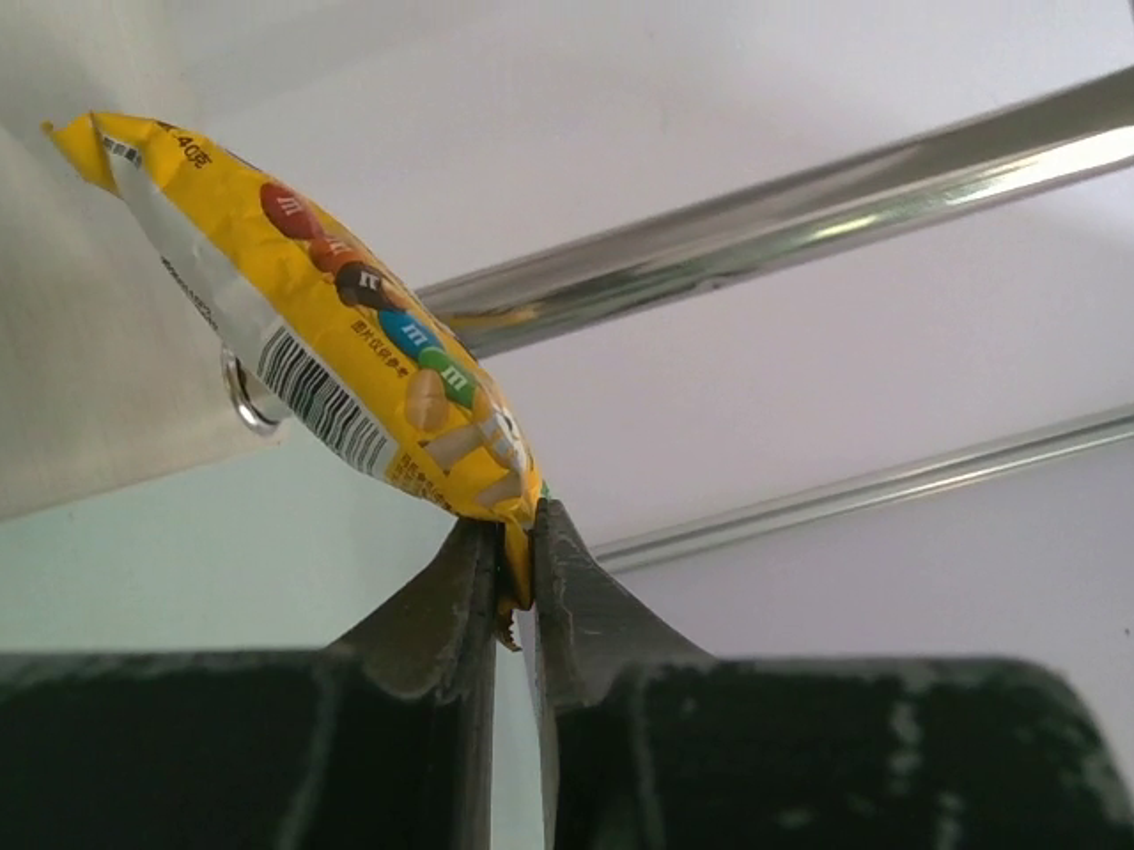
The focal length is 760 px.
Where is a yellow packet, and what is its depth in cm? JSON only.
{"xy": [303, 301], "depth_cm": 13.0}
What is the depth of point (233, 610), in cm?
29.8
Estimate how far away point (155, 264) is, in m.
0.19
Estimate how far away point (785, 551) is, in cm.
80.7
